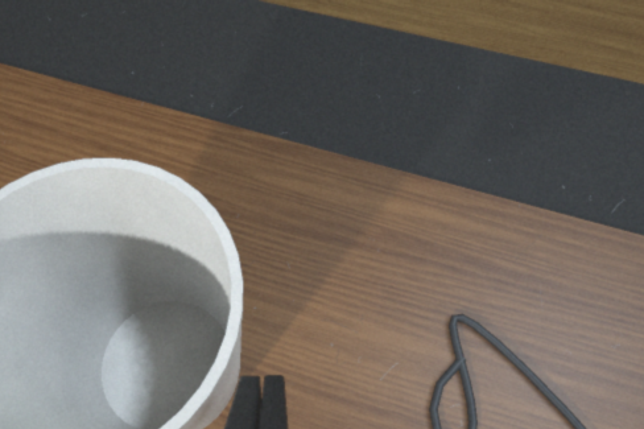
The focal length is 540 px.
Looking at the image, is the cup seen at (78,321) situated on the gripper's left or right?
Left, as far as I can tell.
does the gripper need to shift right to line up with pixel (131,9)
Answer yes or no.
No
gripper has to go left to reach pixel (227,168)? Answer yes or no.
Yes
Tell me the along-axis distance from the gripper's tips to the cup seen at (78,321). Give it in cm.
7.7 centimeters in the pointing direction.
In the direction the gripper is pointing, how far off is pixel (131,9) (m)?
0.227 meters or so.
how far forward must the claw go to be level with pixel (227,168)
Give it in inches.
6.1 inches along the approach axis.
